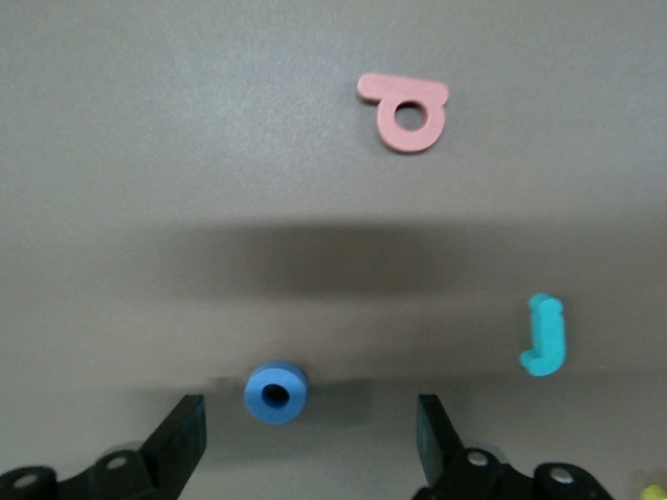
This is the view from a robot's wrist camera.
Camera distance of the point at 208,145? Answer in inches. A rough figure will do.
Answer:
approx. 6 in
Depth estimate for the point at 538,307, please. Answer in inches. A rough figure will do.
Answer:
approx. 6 in
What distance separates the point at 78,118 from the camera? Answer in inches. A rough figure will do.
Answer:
approx. 6 in
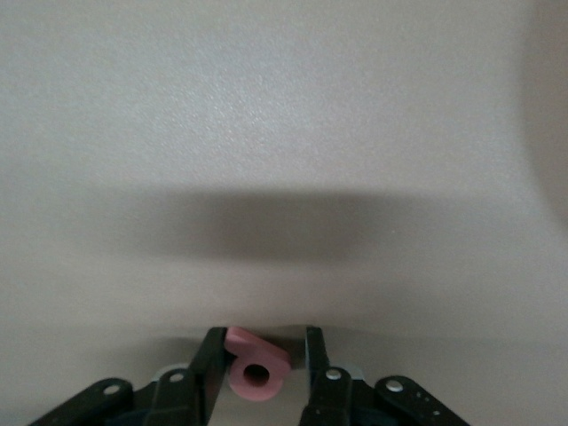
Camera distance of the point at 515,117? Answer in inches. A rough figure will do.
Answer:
approx. 6 in
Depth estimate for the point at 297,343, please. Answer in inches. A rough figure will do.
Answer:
approx. 6 in
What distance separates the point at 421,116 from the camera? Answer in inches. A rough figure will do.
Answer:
approx. 6 in
